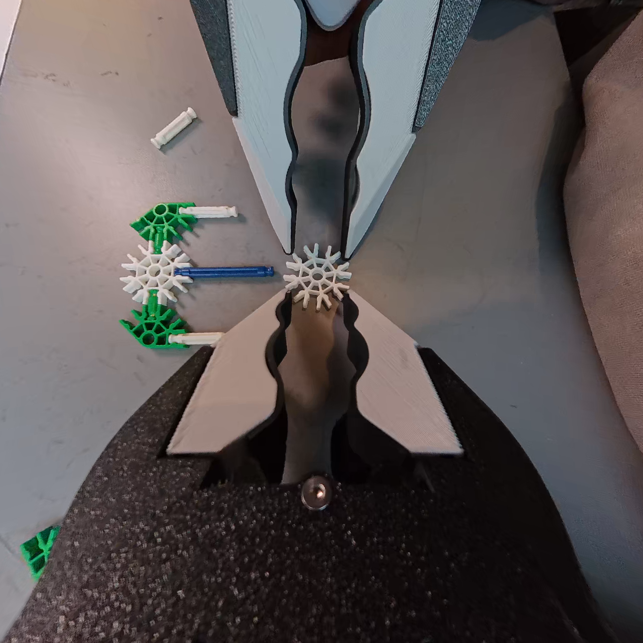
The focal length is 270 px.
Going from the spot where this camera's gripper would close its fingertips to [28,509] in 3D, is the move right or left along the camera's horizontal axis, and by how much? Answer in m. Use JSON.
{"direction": "left", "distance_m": 0.144}

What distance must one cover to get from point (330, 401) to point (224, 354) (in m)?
0.073

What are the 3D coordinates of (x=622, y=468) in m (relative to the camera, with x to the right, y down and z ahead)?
(0.157, 0.077, 0.141)

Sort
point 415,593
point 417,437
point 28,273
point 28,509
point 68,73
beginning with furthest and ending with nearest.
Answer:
1. point 68,73
2. point 28,273
3. point 28,509
4. point 417,437
5. point 415,593

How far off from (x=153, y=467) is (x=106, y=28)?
0.952 feet

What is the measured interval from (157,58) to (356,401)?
10.20 inches

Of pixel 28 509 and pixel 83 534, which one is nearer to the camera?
pixel 83 534

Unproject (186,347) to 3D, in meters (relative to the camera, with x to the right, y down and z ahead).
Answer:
(-0.073, 0.014, 0.146)

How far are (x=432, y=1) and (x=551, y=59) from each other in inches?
7.04

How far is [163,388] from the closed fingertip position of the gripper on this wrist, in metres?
0.093

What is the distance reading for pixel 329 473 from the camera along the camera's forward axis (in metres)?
0.139

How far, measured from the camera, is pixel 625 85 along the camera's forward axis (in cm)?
14.0

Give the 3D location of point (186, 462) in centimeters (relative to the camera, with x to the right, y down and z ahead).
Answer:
(-3.1, 3.2, 6.1)

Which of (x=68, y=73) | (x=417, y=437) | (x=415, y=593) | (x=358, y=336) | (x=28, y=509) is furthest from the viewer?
(x=68, y=73)

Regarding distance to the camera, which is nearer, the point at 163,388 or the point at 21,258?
the point at 163,388

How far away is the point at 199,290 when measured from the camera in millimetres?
155

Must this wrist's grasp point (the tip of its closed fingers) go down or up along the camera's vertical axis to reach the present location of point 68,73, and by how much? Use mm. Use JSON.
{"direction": "up", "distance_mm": 151}

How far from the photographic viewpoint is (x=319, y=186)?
0.169 metres

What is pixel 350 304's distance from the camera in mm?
127

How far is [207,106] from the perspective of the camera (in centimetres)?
17.8

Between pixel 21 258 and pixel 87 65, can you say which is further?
pixel 87 65

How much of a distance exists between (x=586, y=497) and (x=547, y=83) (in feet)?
0.851

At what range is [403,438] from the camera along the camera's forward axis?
0.066 meters

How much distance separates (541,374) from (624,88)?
0.507 ft

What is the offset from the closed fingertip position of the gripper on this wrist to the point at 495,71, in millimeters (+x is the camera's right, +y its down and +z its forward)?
(121, -159, 34)

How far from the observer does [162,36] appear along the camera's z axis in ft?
0.614

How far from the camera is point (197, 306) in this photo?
6.04 inches
